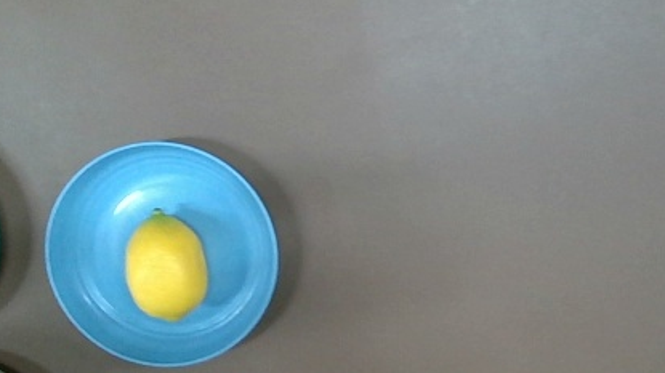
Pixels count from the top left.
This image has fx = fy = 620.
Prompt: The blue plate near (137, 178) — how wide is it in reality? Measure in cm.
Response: 19.6 cm.

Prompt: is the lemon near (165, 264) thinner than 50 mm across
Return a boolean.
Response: False

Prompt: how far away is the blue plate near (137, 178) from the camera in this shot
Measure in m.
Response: 0.531 m.

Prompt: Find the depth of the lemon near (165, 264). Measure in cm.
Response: 48.6 cm.

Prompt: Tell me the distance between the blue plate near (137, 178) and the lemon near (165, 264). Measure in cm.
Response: 9.1 cm.

